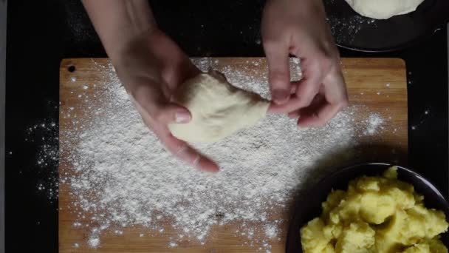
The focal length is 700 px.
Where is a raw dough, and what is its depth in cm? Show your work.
Position in the image: (216, 109)
Endpoints: (168, 125), (269, 103)
Span in pixels = √((269 − 168)² + (125 − 103)²) = 103 px
Actual span ≈ 11.5 cm
Depth = focal length × actual span ÷ span in pixels = 700 × 11.5 ÷ 103 = 78.2 cm
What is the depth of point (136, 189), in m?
0.951
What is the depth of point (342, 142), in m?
0.944
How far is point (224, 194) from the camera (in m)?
0.949
